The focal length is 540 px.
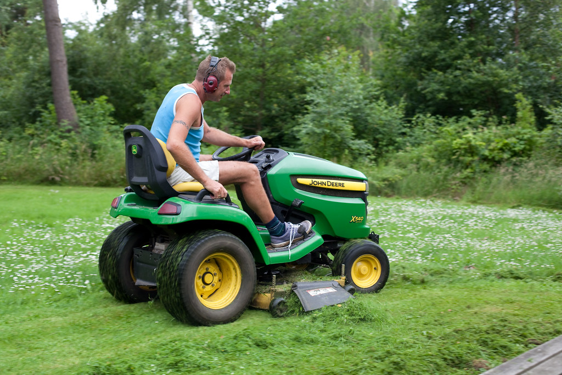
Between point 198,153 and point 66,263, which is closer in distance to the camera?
point 198,153

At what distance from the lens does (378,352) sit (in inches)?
117

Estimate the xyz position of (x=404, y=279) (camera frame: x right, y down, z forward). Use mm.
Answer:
(1131, 842, 4938)

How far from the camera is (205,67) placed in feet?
12.4

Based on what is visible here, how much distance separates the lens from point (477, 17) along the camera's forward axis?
15.8 m

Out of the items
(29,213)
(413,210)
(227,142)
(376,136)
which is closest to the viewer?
(227,142)

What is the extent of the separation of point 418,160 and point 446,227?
18.0 ft

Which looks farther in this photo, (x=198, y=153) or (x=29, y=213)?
(x=29, y=213)

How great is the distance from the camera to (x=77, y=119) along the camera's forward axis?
1350 cm

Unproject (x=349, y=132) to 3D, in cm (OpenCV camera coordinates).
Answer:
(164, -132, 1279)

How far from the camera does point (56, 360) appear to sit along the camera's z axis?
114 inches

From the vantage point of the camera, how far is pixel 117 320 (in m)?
3.75

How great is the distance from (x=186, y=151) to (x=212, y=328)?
45.4 inches

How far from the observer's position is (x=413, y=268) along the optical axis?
5238 millimetres

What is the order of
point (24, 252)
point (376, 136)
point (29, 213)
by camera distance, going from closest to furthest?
point (24, 252)
point (29, 213)
point (376, 136)

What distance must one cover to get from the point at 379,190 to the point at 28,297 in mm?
8599

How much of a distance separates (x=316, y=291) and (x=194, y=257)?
3.19 feet

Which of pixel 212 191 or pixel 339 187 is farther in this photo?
pixel 339 187

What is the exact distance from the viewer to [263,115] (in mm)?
15914

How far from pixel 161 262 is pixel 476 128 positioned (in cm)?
1158

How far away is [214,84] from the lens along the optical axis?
376cm

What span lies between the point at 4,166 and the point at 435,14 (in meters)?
12.8

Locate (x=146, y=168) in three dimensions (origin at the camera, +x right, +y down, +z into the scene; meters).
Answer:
(-0.90, -0.13, 3.61)
